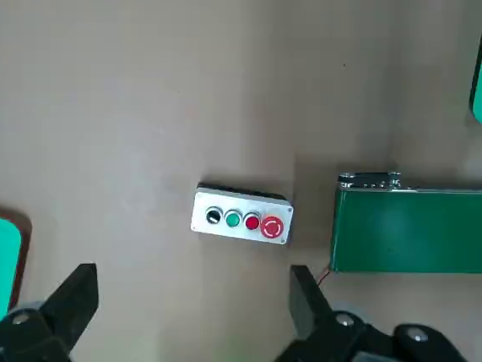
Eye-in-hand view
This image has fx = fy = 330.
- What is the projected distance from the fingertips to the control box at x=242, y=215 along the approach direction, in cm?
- About 39.8 cm.
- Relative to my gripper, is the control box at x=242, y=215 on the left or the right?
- Right.
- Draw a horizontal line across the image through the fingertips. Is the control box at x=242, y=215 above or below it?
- Above.
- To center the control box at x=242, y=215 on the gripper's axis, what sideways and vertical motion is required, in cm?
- Right by 5.2 cm, down by 8.8 cm.
